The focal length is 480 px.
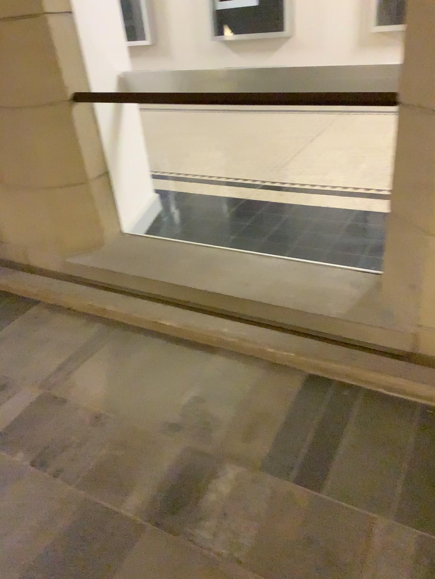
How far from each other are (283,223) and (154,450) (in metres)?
1.82

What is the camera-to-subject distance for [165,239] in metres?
2.79

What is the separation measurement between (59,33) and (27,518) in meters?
2.02

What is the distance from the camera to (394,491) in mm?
1457

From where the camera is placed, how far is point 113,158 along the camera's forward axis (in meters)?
2.70

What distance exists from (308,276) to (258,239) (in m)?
0.69

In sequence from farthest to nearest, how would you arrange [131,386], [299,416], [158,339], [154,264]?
1. [154,264]
2. [158,339]
3. [131,386]
4. [299,416]

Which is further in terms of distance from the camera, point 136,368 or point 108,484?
point 136,368

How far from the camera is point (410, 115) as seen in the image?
5.45 ft

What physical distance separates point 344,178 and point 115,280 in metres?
2.01

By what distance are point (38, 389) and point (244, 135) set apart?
3485 millimetres

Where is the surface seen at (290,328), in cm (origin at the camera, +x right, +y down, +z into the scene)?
(33, 20, 218)

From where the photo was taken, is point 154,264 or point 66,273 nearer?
point 154,264

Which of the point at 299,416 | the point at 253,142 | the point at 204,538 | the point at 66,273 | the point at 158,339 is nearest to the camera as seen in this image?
the point at 204,538

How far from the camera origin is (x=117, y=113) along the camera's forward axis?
8.83 feet

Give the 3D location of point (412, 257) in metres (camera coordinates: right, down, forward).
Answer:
(0.75, -0.10, 1.84)

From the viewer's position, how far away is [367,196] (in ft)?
11.0

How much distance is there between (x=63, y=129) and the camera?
241 cm

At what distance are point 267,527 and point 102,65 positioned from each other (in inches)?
89.8

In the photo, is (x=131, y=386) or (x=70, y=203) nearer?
(x=131, y=386)

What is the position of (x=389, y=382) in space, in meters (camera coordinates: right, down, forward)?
(0.64, 0.36, 1.77)

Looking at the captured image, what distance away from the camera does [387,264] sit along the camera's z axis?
1962mm

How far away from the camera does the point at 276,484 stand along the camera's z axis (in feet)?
4.96
